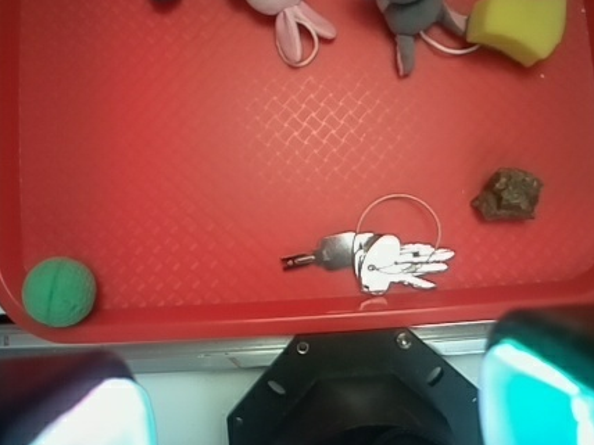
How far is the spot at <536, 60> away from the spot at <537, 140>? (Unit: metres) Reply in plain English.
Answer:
The spot at <537, 140> lies at a distance from the spot at <536, 60> of about 0.051 m.
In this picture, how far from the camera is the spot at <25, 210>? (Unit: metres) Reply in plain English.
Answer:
From where the picture was taken, the spot at <25, 210> is about 0.293 m away.
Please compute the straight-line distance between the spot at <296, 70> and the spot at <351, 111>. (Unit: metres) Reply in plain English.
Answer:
A string stretched from the spot at <296, 70> to the spot at <351, 111> would measure 0.045 m.
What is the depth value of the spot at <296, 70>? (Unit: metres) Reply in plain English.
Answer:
From the viewpoint of this photo, the spot at <296, 70> is 0.292 m away.
